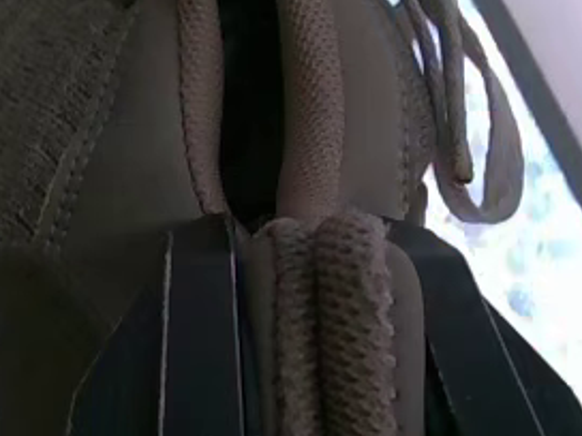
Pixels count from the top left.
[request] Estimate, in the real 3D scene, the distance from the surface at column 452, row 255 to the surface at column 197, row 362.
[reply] Around 1.2 inches
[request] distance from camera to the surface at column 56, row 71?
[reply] Around 4.5 inches
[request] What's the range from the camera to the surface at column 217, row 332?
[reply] Around 2.7 inches
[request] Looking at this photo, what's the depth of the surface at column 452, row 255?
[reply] Around 3.3 inches
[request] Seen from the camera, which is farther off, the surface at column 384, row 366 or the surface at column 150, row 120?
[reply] The surface at column 150, row 120
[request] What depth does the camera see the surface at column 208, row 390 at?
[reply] Around 2.5 inches
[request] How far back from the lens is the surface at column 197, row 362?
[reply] Around 2.6 inches
